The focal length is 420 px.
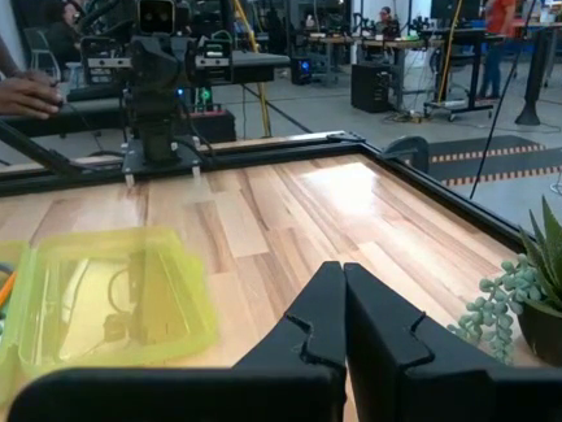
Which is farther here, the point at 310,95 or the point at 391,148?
the point at 310,95

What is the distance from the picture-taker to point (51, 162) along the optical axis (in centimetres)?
67.7

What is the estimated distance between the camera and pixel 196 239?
1.641 feet

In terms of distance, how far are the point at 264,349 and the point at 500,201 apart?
2.869 metres

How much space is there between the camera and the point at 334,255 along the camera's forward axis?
0.458m

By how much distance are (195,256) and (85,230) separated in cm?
16.5

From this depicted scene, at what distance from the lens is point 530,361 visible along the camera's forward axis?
293 millimetres

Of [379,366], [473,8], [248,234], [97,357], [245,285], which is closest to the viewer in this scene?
[379,366]

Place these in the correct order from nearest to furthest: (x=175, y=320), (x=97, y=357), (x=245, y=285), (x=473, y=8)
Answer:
1. (x=97, y=357)
2. (x=175, y=320)
3. (x=245, y=285)
4. (x=473, y=8)

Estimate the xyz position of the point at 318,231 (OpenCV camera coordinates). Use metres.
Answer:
(0.046, 0.025, 0.512)

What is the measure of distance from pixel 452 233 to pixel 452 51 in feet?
15.570

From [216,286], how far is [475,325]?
233 mm

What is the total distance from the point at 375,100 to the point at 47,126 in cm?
430.2

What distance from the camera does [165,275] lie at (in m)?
0.431

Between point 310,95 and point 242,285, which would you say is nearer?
point 242,285

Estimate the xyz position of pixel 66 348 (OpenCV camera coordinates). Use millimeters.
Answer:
(-167, 107, 338)

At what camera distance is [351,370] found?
0.091 metres

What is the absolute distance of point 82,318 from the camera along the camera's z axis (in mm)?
370

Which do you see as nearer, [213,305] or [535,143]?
[213,305]

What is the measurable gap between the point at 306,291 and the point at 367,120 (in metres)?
4.759

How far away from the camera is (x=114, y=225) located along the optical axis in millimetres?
546

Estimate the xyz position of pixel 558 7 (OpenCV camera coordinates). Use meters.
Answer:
(3.003, -2.204, 4.362)

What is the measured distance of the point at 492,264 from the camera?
1.415ft
